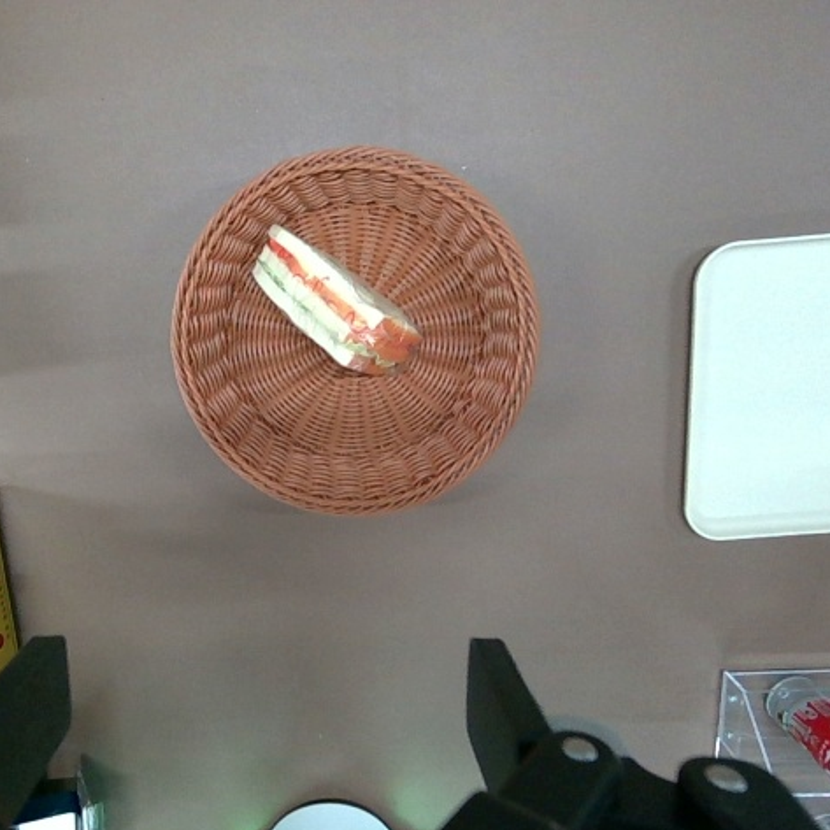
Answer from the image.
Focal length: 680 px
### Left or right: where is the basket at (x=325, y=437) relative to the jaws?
That's right.

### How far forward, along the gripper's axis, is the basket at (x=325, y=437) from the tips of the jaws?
442 millimetres.

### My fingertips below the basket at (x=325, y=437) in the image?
Yes.

